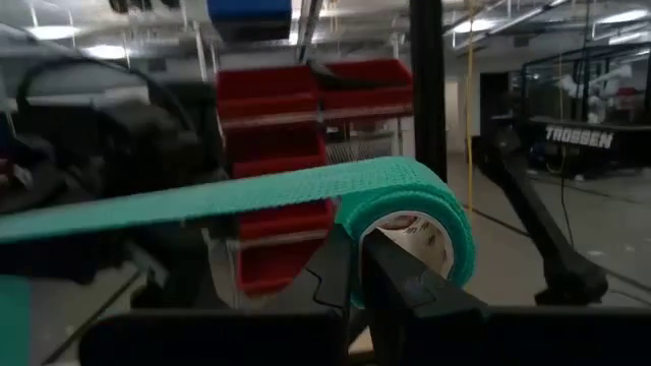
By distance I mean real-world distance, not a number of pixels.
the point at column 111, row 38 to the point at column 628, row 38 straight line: 666 cm
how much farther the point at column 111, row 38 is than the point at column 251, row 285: 244 cm
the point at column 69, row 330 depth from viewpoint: 223 cm
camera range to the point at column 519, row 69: 490 cm
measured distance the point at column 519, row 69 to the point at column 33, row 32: 640 cm
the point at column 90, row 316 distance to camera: 238 cm
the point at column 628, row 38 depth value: 416 cm
